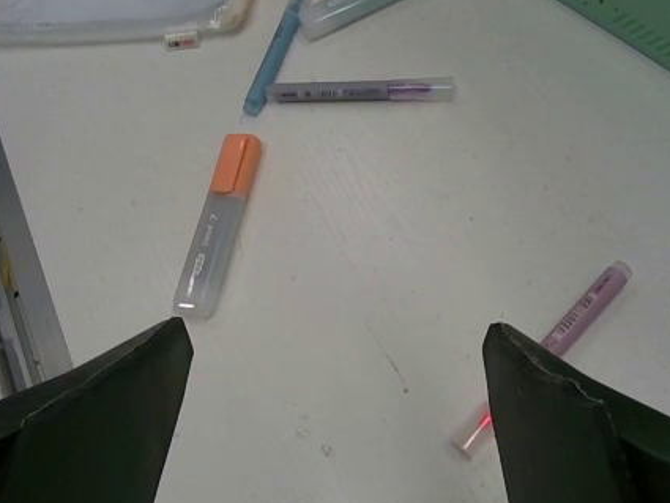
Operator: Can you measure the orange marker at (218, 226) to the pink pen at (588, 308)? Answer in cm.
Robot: 20.6 centimetres
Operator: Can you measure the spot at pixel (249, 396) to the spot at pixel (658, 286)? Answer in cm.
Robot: 21.1 centimetres
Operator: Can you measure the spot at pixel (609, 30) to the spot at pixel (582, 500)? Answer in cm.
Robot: 35.3 centimetres
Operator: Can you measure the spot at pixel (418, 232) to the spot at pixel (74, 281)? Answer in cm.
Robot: 21.0 centimetres
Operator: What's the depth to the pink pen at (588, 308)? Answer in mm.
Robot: 287 millimetres
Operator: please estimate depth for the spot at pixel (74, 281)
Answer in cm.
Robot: 38.1 centimetres
